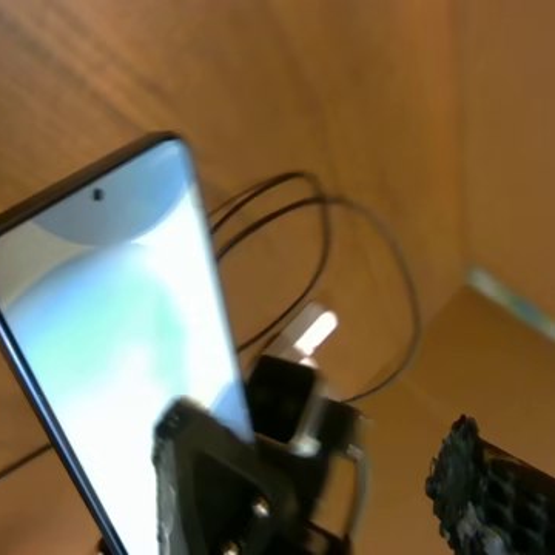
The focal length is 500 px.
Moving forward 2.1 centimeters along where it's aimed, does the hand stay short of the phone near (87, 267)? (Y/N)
Y
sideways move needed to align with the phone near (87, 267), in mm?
The lateral offset of the phone near (87, 267) from the gripper fingertips is 30 millimeters to the left.
